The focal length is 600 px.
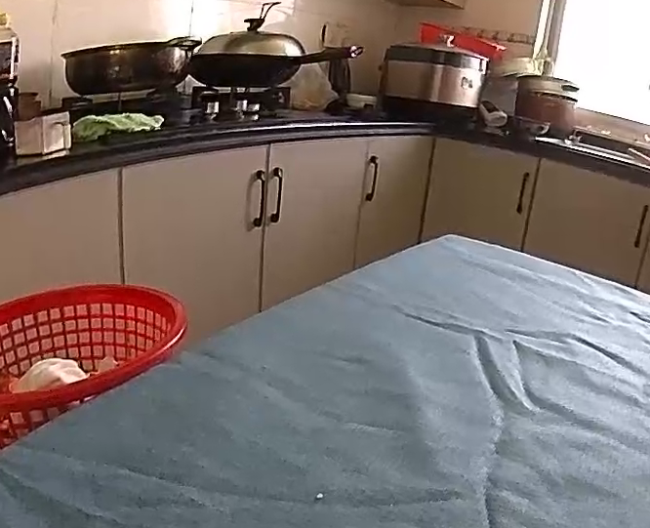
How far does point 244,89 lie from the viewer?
1.580 metres

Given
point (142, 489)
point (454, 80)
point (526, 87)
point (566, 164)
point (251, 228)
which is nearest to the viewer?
point (142, 489)

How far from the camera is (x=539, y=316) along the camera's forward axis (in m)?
0.515

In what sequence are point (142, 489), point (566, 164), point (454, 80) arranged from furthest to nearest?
point (454, 80)
point (566, 164)
point (142, 489)

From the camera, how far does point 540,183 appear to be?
1.725 meters

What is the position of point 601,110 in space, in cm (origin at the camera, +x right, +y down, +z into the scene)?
(101.5, -65.3, 210.8)

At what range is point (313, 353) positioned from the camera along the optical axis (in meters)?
0.408

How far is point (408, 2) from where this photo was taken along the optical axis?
90.15 inches

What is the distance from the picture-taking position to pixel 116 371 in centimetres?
35.4

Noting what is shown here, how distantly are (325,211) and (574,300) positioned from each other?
104.1 cm

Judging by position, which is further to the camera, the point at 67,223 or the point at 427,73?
the point at 427,73

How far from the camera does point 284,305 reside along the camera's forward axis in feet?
1.575

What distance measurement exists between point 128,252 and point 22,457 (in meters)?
0.843

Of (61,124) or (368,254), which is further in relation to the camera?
(368,254)

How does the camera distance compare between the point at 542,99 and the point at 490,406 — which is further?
the point at 542,99

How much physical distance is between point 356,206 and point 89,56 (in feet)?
2.738

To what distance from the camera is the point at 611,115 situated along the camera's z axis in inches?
81.04

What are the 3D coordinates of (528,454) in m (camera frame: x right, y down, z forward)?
(0.114, 0.105, 0.310)

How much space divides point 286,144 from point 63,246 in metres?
0.582

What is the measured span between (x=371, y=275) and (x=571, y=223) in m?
1.307

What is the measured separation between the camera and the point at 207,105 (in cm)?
134.2

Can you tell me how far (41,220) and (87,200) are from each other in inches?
3.68

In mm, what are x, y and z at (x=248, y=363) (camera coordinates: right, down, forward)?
(-50, 63, 387)
